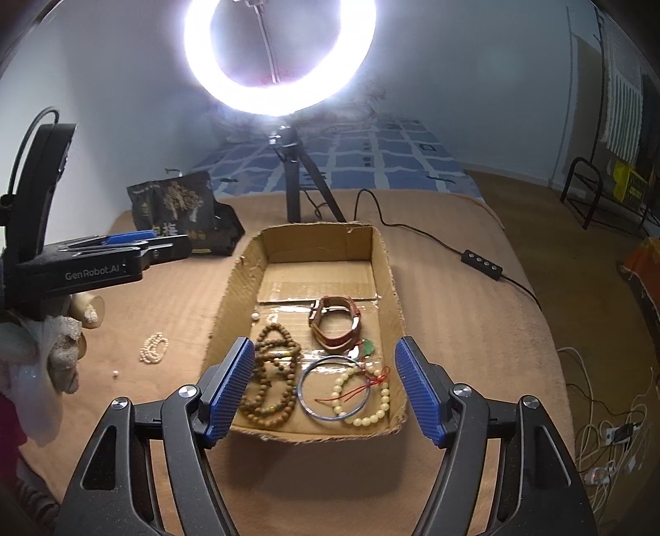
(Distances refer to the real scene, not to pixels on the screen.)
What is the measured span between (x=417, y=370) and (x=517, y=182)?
190.4 cm

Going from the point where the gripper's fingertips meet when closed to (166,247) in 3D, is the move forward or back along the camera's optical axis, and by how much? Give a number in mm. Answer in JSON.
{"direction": "forward", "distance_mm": 24}

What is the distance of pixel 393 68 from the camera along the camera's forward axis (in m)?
1.039

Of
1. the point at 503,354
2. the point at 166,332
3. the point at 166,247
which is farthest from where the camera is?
the point at 166,332

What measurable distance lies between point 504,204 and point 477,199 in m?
0.910

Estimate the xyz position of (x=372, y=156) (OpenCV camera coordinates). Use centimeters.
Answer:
(15.0, -37.1, 73.1)

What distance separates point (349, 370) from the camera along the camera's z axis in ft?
0.783

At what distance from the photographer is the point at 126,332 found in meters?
0.303

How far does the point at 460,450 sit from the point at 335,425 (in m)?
0.185

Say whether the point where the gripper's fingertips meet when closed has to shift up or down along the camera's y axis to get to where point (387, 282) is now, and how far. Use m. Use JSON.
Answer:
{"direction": "up", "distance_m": 0.027}

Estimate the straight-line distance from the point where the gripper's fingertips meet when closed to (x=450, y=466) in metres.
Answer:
0.092

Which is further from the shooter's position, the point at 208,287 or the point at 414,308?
the point at 208,287

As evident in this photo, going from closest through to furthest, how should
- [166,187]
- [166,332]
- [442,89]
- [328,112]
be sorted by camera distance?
[166,332]
[166,187]
[328,112]
[442,89]

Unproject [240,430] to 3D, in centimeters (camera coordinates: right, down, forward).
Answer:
(-6.2, 11.5, 15.3)

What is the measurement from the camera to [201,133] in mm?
905

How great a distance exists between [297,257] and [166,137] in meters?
0.799

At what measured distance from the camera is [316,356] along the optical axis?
26.2 centimetres

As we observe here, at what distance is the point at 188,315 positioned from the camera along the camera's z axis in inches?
12.63

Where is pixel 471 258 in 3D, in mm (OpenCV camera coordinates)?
(222, -24, 339)

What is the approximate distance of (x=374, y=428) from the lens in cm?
19.8

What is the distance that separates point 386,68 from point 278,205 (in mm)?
1225

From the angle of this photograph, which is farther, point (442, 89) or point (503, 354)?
point (442, 89)

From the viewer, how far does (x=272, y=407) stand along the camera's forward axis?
0.707ft

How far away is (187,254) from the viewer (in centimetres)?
17.6

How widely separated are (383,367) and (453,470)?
0.209 metres

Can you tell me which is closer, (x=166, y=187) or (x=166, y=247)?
(x=166, y=247)

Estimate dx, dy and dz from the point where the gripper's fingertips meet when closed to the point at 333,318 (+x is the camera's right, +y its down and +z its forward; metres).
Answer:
(0.009, 0.015, 0.167)
